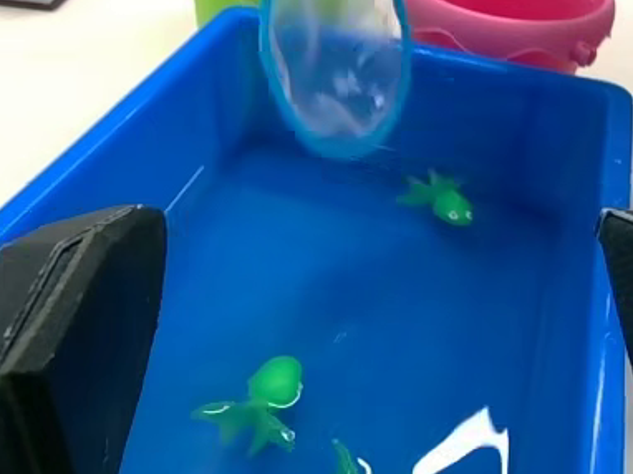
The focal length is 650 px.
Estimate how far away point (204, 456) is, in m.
0.213
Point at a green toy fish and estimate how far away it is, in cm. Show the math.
Position in the image: (275, 386)
Edges: (249, 394), (287, 450)
Size in the image = √((287 − 249)² + (450 − 394)²) = 68 px
Actual size ≈ 2.3 cm
Distance from the camera = focal length × actual size ÷ size in the image = 650 × 2.3 ÷ 68 = 22.0 cm
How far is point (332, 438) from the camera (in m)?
0.218
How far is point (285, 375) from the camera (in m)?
0.222
